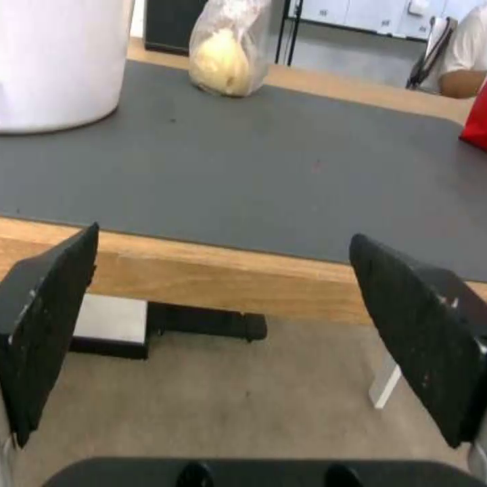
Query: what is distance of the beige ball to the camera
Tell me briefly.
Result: I'd say 40.8 centimeters.
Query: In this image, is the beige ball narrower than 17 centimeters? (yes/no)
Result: yes
